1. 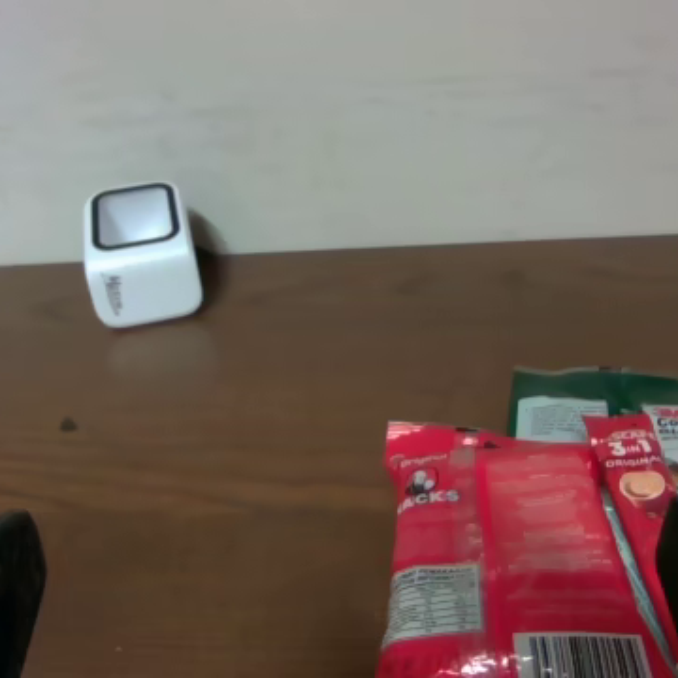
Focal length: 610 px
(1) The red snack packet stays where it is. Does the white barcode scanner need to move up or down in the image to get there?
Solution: Down.
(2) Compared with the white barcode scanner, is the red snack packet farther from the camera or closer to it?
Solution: Closer.
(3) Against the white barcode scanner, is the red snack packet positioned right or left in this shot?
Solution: Right.
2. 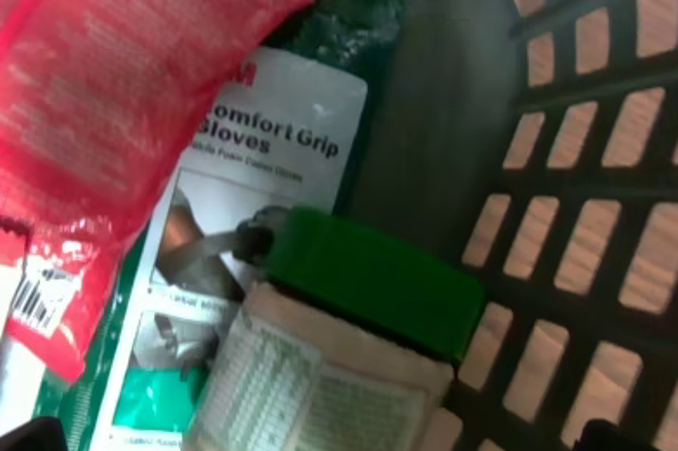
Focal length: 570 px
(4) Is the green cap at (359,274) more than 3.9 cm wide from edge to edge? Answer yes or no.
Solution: No.
